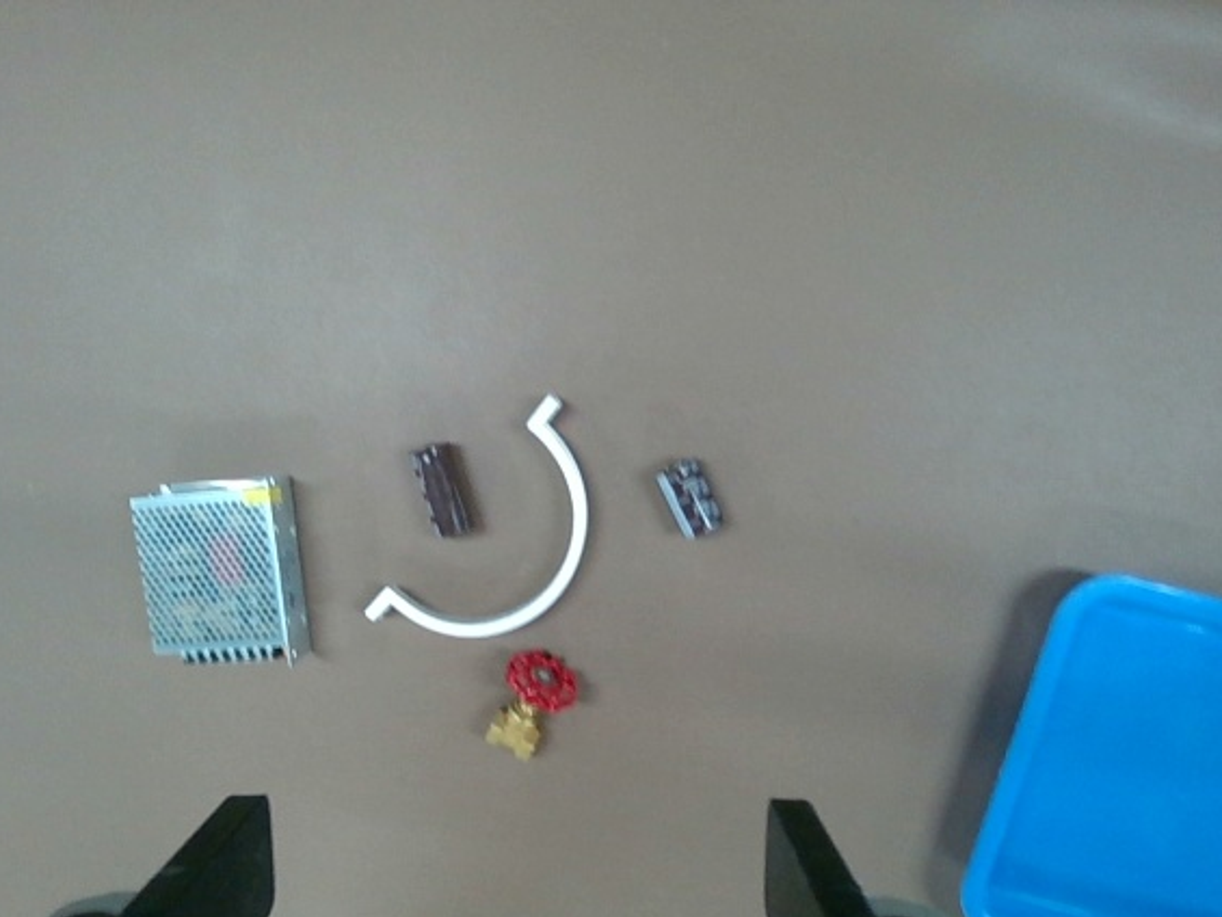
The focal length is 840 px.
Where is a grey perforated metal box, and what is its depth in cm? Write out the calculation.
Pixel: (215, 541)
Opposite edges: (210, 480), (229, 660)
Span in pixels = sqrt((229 - 210)^2 + (660 - 480)^2) = 181 px
Actual span: about 12.6 cm
Distance = focal length * actual span / span in pixels = 840 * 12.6 / 181 = 58.5 cm
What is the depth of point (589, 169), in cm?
55.0
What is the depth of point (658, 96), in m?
0.541
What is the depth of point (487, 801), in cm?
61.5
